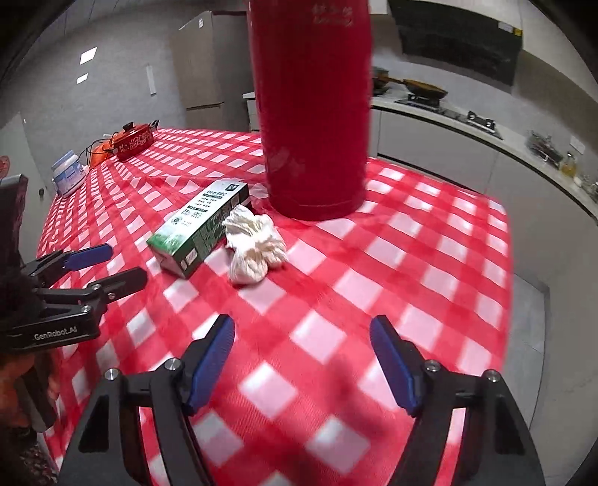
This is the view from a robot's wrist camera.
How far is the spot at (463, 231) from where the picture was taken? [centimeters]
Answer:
around 23.4 cm
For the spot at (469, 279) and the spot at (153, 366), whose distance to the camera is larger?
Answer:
the spot at (469, 279)
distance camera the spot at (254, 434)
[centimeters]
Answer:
around 11.9 cm
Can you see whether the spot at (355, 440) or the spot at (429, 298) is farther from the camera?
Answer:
the spot at (429, 298)
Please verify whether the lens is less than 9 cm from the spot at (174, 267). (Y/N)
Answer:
N
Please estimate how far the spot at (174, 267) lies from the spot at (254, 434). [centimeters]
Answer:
around 16.7 cm
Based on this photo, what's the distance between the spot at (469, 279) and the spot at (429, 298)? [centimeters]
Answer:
around 6.0 cm
